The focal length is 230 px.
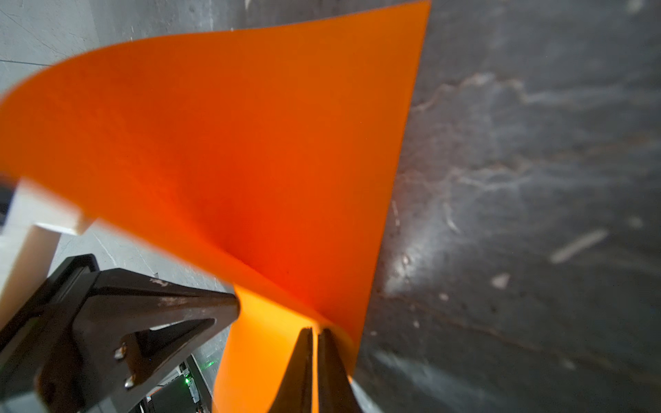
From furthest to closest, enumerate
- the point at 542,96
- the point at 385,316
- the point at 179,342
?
the point at 179,342 > the point at 385,316 > the point at 542,96

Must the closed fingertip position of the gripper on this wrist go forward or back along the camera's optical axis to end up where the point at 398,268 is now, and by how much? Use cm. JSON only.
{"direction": "back", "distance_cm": 3.1}

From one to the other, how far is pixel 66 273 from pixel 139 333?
6.2 cm

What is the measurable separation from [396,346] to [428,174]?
50mm

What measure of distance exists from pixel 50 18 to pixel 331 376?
660mm

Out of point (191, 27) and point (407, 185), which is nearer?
point (407, 185)

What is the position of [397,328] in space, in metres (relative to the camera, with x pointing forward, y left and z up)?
(0.068, -0.024, -0.033)

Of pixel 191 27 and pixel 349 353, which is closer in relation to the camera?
pixel 349 353

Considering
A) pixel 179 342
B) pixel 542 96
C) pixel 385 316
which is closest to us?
pixel 542 96

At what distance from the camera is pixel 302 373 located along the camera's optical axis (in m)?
0.07

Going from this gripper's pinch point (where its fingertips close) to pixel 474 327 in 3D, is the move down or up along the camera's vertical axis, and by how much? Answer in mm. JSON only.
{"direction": "up", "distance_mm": 25}

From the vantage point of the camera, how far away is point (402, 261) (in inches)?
2.45

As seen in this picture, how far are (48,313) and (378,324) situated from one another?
0.16 meters

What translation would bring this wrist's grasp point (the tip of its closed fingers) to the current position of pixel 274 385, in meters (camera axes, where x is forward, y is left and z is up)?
(0.028, 0.021, -0.038)

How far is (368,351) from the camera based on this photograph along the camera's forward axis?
0.08 metres

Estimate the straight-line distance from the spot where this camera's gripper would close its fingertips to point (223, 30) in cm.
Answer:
12.7

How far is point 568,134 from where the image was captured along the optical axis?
0.117ft

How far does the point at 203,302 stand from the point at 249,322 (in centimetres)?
3.3

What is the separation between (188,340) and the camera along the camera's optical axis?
0.492ft

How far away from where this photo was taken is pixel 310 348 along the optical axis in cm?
8.0

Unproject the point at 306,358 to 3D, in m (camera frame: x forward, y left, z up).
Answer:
(0.075, 0.003, -0.046)

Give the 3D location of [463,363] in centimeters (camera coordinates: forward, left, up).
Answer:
(5.6, -3.6, -3.6)

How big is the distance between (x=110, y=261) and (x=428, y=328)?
2.286 feet

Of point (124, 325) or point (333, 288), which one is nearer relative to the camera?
point (333, 288)

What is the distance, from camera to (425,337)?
0.06 metres

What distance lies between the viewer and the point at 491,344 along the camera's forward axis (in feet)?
0.17

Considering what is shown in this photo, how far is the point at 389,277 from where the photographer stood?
0.07 metres
